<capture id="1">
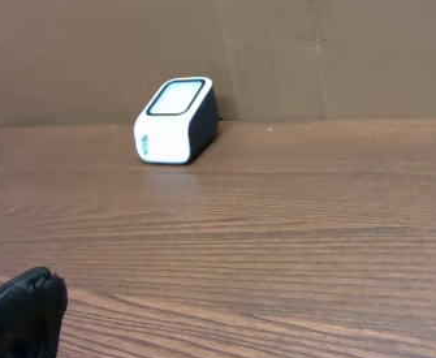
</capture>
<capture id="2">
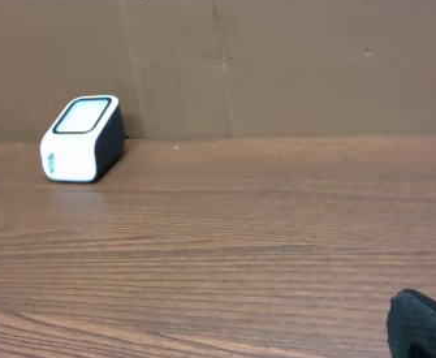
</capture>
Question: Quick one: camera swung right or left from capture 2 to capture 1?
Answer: left

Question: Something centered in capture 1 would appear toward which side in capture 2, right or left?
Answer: left

